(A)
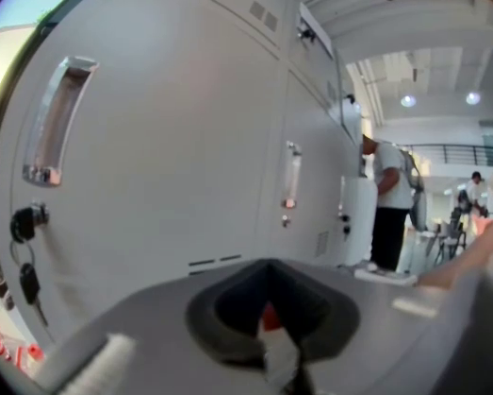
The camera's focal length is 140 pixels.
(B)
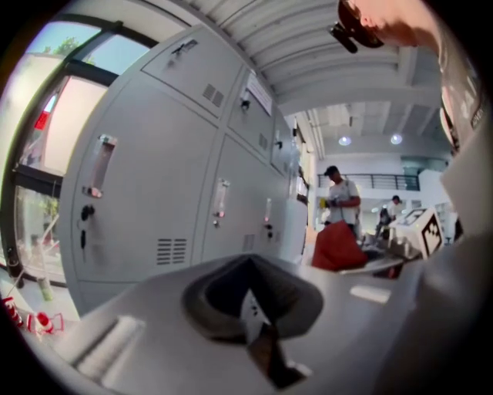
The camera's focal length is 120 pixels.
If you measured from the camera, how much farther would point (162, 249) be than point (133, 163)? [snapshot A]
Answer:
0.020 metres
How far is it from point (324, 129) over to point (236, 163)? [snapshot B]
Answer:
6.551 metres
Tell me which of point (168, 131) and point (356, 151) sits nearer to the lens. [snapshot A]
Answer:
Point (168, 131)
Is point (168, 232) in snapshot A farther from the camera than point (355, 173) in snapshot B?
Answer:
No
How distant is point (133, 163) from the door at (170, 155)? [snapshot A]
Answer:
0.033 metres
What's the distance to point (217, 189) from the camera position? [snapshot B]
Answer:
0.326 metres
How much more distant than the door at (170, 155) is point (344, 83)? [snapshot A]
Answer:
0.278 metres
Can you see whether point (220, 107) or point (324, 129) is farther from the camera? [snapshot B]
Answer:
Point (324, 129)
